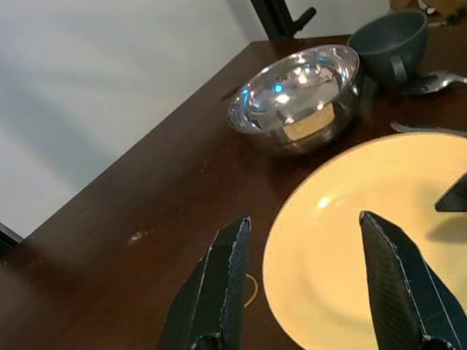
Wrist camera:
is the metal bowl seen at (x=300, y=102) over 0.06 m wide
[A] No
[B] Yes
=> [B]
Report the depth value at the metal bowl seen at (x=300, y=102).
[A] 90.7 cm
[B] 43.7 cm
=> [B]
